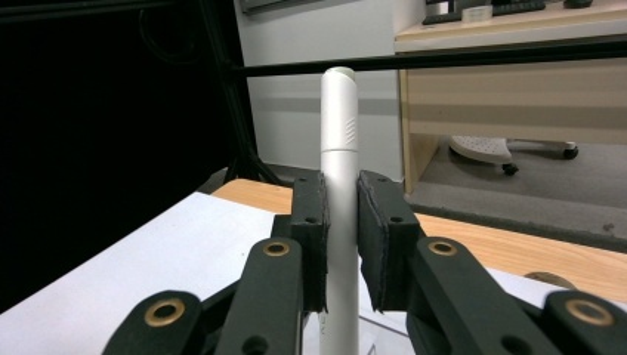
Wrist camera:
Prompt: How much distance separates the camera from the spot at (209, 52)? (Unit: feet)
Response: 4.1

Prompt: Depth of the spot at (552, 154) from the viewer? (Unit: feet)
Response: 5.5

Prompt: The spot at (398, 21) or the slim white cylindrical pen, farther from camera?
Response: spot at (398, 21)

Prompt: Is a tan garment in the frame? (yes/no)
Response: no

